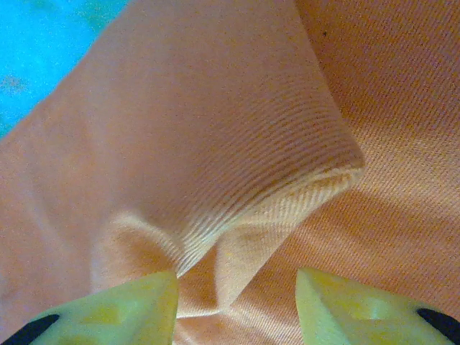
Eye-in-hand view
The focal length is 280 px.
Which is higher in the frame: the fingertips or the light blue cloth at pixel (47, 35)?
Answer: the light blue cloth at pixel (47, 35)
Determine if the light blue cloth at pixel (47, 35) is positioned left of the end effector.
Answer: yes
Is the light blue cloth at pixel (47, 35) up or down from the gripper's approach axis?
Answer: up
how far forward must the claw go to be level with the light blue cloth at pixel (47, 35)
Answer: approx. 16.3 cm
